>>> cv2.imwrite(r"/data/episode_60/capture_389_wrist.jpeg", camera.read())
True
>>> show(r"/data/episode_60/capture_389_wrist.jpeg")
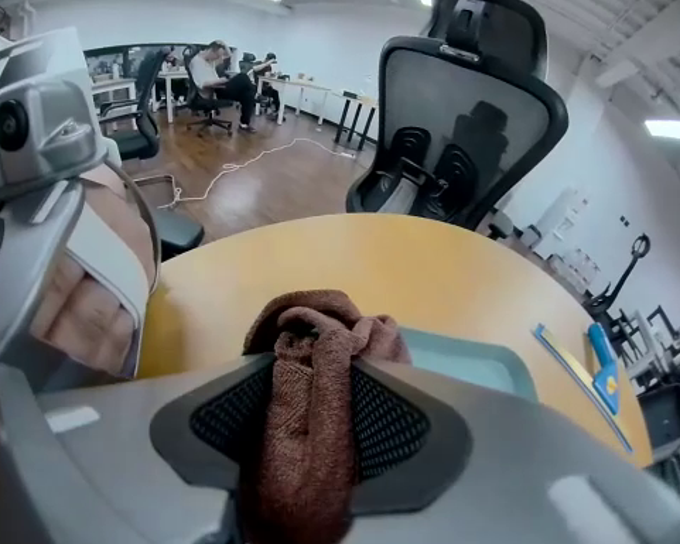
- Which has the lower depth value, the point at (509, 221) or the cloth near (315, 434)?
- the cloth near (315, 434)
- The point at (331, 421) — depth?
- ~8 cm
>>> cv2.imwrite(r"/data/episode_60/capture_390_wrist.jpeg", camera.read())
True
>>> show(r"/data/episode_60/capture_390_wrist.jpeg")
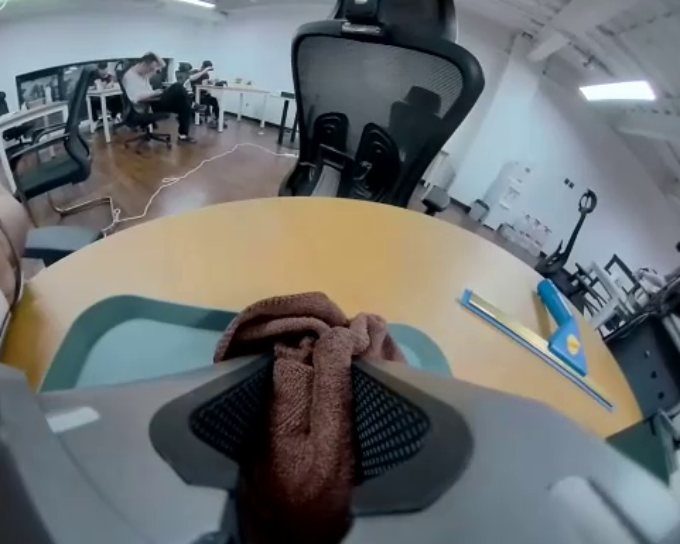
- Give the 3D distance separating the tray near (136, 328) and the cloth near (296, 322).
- ~10 cm
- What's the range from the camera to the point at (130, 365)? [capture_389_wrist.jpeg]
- ~7 cm
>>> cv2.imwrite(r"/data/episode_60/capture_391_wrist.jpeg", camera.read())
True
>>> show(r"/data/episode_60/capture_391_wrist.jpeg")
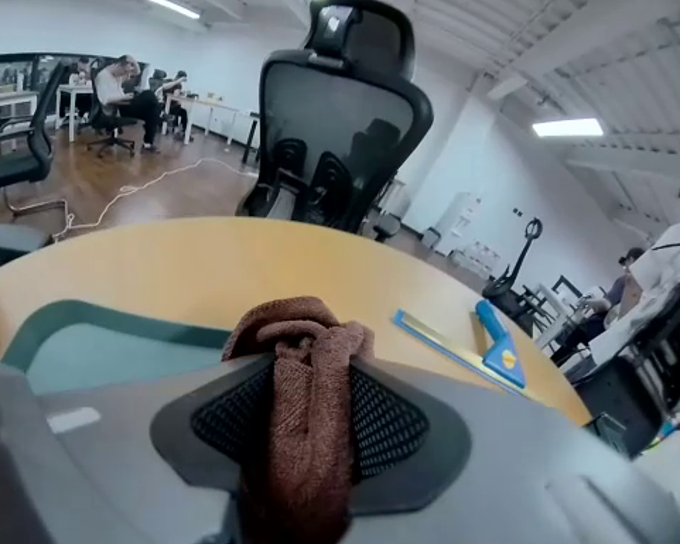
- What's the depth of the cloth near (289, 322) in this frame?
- ~11 cm
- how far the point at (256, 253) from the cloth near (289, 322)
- ~15 cm
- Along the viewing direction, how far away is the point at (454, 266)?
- ~352 cm
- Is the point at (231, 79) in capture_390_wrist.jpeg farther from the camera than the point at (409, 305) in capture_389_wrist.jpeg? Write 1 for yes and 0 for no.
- 1
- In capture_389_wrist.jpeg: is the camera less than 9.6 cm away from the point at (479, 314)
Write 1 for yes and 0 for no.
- 0
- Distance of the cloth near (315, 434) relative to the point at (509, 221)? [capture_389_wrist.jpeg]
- ~98 cm
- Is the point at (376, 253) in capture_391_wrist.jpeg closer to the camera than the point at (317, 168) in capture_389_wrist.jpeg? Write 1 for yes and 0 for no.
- 1
